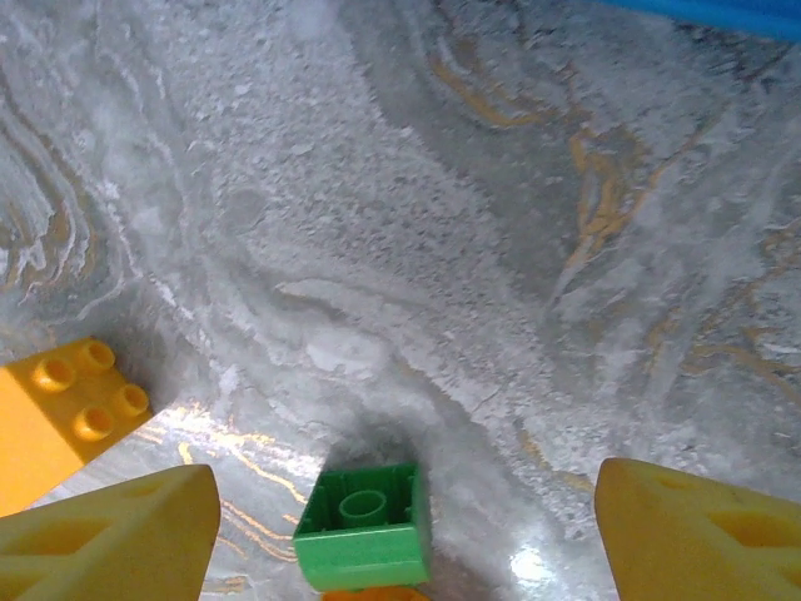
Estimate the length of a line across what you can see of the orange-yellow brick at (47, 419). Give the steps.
Actual size ≈ 3.1 cm
Opposite edges: (8, 364), (81, 466)
Size in the image = √((81 - 8)² + (466 - 364)²) = 125 px
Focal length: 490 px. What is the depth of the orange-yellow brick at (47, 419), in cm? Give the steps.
Depth = focal length × actual size / size in the image = 490 × 3.1 / 125 = 12.2 cm
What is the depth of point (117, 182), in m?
0.141
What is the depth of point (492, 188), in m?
0.135
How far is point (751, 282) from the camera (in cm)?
13.5
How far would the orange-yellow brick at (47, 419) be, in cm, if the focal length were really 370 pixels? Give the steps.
Depth = focal length × actual size / size in the image = 370 × 3.1 / 125 = 9.2 cm
